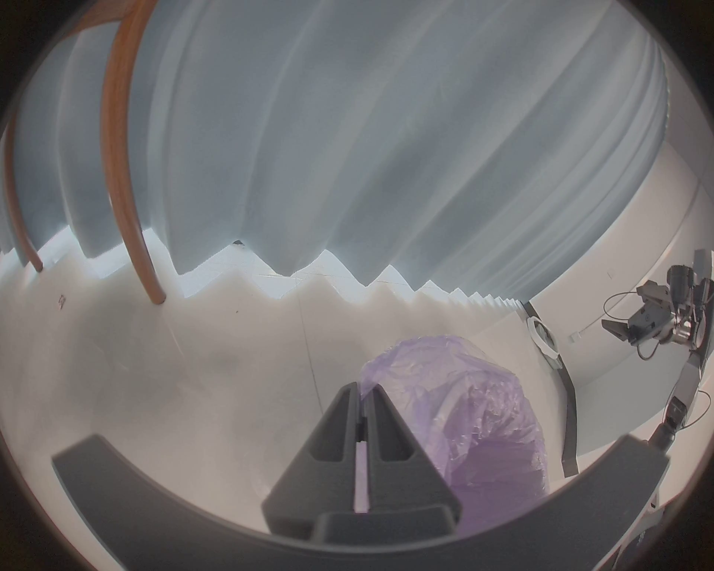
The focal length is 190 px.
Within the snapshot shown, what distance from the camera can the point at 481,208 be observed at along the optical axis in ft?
1.34

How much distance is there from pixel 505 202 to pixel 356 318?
46.8 centimetres

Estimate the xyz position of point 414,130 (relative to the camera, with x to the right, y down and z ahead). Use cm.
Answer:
(10.0, -27.4, 27.3)

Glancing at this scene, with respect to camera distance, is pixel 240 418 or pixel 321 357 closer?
pixel 240 418

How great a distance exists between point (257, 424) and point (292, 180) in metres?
0.35

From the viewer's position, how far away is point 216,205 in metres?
0.23

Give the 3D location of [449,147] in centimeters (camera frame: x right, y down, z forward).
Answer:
(16.0, -24.4, 27.2)

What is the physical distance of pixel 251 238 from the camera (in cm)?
33.4

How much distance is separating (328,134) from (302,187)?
0.261 feet

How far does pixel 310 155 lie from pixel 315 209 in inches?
3.07

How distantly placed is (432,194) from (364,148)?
15.1 centimetres

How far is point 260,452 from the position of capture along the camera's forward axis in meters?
0.20

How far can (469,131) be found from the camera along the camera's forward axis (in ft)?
0.80

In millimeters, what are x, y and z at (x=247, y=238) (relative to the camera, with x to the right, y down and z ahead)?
(-212, -93, 336)

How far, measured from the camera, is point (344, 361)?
0.36m

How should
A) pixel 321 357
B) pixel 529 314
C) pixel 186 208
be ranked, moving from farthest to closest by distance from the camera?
pixel 529 314 → pixel 321 357 → pixel 186 208

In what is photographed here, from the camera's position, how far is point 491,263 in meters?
0.63

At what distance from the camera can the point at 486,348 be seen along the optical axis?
27.15 inches

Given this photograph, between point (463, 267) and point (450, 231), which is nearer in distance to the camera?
point (450, 231)

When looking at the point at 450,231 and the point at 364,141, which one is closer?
the point at 364,141

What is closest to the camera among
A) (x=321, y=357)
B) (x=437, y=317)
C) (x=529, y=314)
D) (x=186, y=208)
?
(x=186, y=208)

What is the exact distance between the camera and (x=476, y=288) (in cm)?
80.9

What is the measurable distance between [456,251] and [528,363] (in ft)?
3.26
